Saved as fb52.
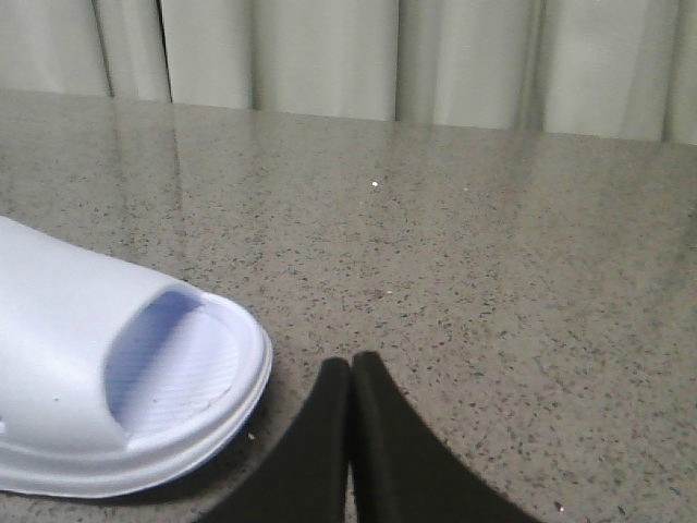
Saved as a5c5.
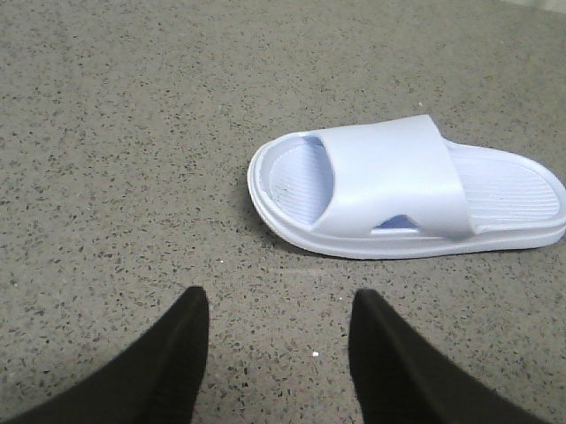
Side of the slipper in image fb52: left.
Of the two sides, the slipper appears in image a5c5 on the right.
